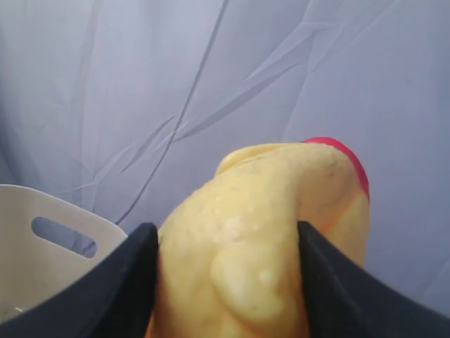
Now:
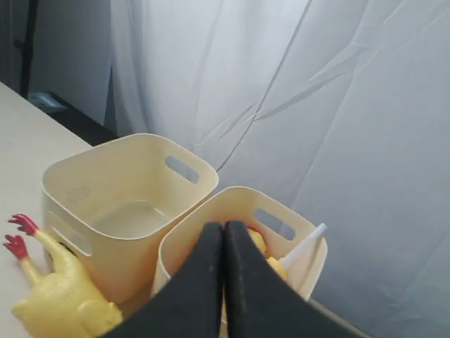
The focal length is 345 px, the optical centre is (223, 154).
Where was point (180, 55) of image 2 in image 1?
[45, 54]
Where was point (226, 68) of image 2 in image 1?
[122, 70]
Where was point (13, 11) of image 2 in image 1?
out of view
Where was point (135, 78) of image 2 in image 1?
out of view
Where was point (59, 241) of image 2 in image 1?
out of view
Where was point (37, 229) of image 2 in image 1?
out of view
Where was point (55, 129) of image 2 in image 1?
out of view
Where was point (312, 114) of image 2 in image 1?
[255, 126]
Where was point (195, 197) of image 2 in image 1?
hidden
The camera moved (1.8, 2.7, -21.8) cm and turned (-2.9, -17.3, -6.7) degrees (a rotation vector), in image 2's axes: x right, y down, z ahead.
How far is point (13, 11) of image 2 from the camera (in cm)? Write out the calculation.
In image 1: out of view, so can't triangulate
Depth by eye ≈ 141.5 cm
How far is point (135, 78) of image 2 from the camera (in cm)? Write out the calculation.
In image 1: out of view, so can't triangulate
Depth by eye ≈ 94.1 cm
